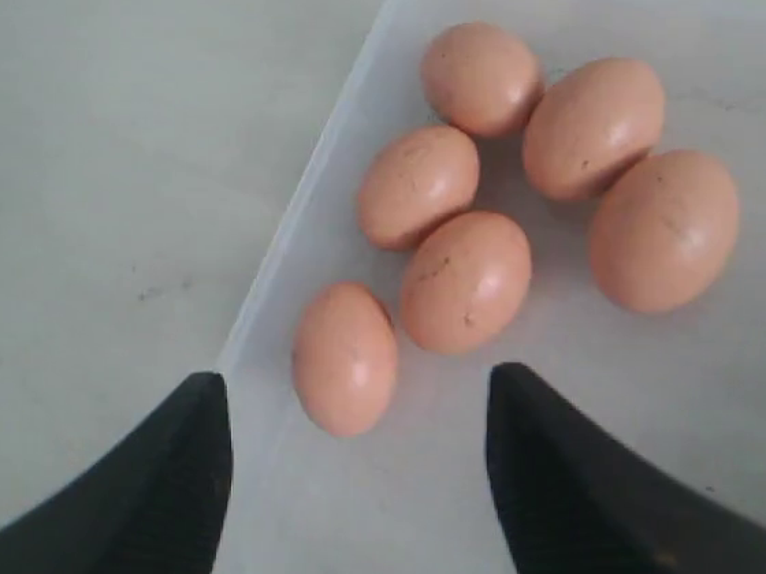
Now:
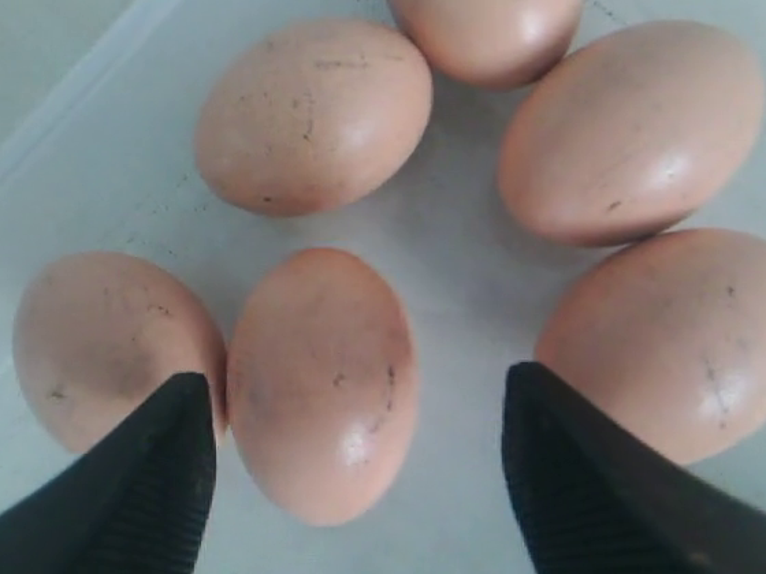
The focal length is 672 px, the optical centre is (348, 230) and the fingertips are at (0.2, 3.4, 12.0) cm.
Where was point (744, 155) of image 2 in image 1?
[657, 112]
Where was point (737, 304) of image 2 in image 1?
[665, 184]
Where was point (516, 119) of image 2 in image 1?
[523, 145]
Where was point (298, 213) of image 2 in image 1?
[421, 239]
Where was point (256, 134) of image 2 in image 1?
[384, 201]
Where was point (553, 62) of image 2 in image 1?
[533, 106]
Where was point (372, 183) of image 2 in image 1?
[459, 205]
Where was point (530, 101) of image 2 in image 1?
[526, 132]
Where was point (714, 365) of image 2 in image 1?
[669, 219]
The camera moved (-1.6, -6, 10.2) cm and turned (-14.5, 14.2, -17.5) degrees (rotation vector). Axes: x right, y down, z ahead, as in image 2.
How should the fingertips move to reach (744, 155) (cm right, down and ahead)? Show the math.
In image 1: (657, 112)
Lens distortion: small
Corrected for the turn = (657, 112) rotated by (14.5, -14.2, 17.5) degrees = (531, 20)
Parallax in x = 531 - 744 = -213 px
Pixels from centre = 531 - 348 = 183 px
Depth = (focal length · move right - pixels from centre · move ahead) / parallax = (672 · (-1.6) - 183 · 10.2) / (-213) = (-1075.2 - 1866.6) / (-213) = -2941.8 / (-213) = 13.8 cm
Right of the camera = (x - centre x) · depth / focal length = (744 - 348) · 13.8 / 672 = 8.1 cm
Down from the camera = (y - centre y) · depth / focal length = (155 - 230) · 13.8 / 672 = -1.5 cm
From the fingertips = (right, down, depth) - fingertips = (8.1, -1.5, 13.8) - (0.2, 3.4, 12.0) = (7.9, -4.9, 1.8) cm
Would the fingertips close on that exact spot? no
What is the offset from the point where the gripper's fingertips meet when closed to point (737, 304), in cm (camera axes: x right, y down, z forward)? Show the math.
In image 1: (665, 184)
Lens distortion: small
Corrected for the turn = (665, 184) rotated by (14.5, -14.2, 17.5) degrees = (512, 90)
Parallax in x = 512 - 737 = -225 px
Pixels from centre = 512 - 348 = 164 px
Depth = (focal length · move right - pixels from centre · move ahead) / parallax = (672 · (-1.6) - 164 · 10.2) / (-225) = (-1075.2 - 1672.8) / (-225) = -2748 / (-225) = 12.2 cm
Right of the camera = (x - centre x) · depth / focal length = (737 - 348) · 12.2 / 672 = 7.1 cm
Down from the camera = (y - centre y) · depth / focal length = (304 - 230) · 12.2 / 672 = 1.3 cm
From the fingertips = (right, down, depth) - fingertips = (7.1, 1.3, 12.2) - (0.2, 3.4, 12.0) = (6.9, -2.1, 0.2) cm
Would the fingertips close on that exact spot? no
